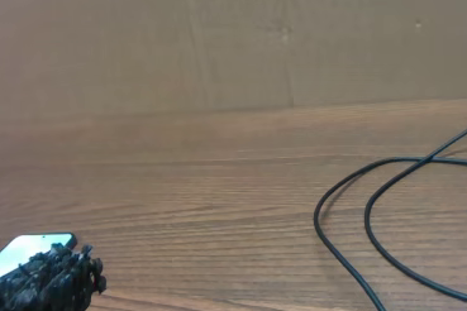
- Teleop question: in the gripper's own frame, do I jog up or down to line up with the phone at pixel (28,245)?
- down
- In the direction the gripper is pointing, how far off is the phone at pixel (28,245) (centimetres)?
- 25.5 centimetres
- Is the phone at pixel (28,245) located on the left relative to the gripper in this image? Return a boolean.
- true
